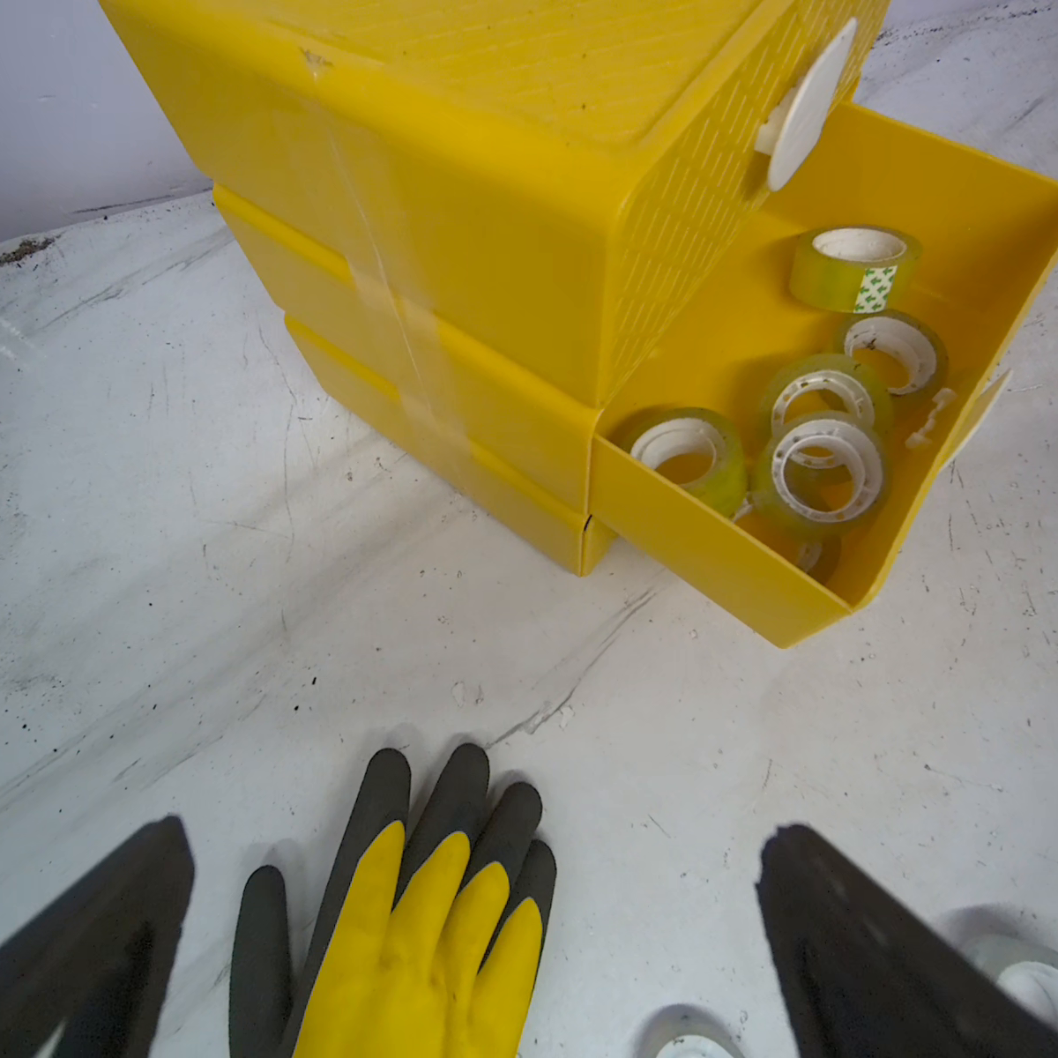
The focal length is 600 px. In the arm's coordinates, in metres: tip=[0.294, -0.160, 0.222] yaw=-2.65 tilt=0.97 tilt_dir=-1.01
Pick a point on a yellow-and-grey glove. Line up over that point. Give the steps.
Yellow-and-grey glove: at (428, 935)
Where the gripper would land: (531, 861)
Error right in the picture ≈ -0.044 m
Error up in the picture ≈ -0.025 m
Picture right, in the arm's axes = (cos(yaw), sin(yaw)) = (cos(-2.65), sin(-2.65)) = (-0.882, -0.472)
Picture up, in the arm's axes = (-sin(yaw), cos(yaw)) = (0.472, -0.882)
Move = error right * picture right + error up * picture up = -0.044 * (-0.882, -0.472) + (-0.025) * (0.472, -0.882) = (0.027, 0.043) m
Goal = tip + move = (0.294, -0.160) + (0.027, 0.043) = (0.321, -0.117) m
Distance to move = sqrt(0.027^2 + 0.043^2) = 0.051 m
Already lined up (within 0.02 m)? 0.051 >= 0.02, so no
